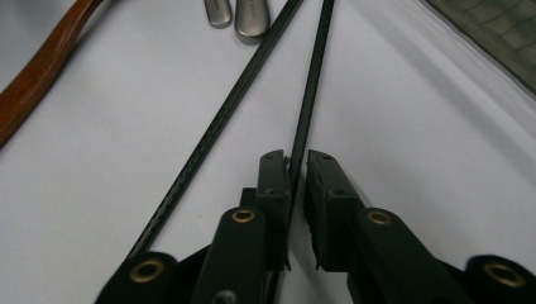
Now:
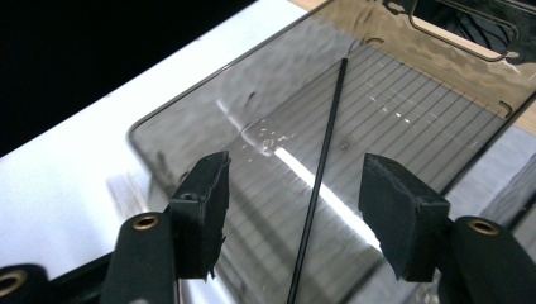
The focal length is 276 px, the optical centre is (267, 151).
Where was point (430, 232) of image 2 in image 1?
on the gripper
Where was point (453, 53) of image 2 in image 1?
out of view
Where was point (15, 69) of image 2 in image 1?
out of view
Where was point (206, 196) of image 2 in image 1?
on the gripper
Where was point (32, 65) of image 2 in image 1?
out of view
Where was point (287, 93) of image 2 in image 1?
out of view
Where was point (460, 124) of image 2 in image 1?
out of view
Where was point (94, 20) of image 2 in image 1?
out of view
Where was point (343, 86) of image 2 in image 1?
out of view
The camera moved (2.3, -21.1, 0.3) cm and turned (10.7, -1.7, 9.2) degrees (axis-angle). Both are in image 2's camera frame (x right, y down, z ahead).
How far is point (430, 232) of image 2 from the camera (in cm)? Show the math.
In image 1: it moves with the camera, so can't triangulate
Depth: about 6.9 cm
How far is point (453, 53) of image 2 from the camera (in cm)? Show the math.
In image 1: out of view, so can't triangulate
Depth: about 24.5 cm
